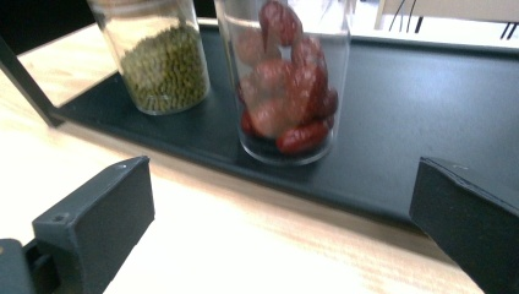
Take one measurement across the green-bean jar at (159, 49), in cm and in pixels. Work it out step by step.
Physical span ≈ 6.2 cm
Edges: (113, 60), (200, 40)
Span in the image = sqrt((200 - 113)^2 + (60 - 40)^2) = 89 px
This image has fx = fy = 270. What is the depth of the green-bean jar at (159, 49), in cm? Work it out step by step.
Distance = focal length * physical span / span in the image = 270 * 6.2 / 89 = 18.8 cm
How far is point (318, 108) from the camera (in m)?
0.138
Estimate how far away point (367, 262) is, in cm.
11.9
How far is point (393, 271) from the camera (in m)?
0.116
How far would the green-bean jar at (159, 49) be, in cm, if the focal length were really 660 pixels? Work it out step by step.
Distance = focal length * physical span / span in the image = 660 * 6.2 / 89 = 46.0 cm
